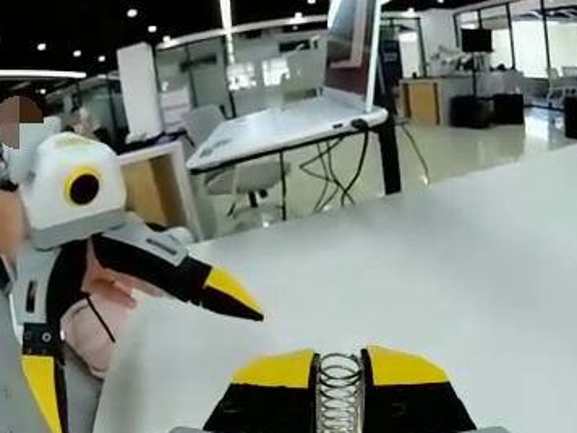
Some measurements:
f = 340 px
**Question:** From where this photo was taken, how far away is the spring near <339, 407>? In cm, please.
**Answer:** 10.1 cm from the camera.

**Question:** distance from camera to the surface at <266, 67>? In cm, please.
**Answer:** About 499.0 cm.

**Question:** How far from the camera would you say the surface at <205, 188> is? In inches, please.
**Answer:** 86.5 in or so.

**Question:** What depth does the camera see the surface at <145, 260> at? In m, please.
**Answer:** About 0.230 m from the camera.

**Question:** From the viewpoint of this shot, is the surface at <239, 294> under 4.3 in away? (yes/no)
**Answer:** No.

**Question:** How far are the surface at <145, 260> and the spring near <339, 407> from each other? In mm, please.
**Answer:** Close to 178 mm.

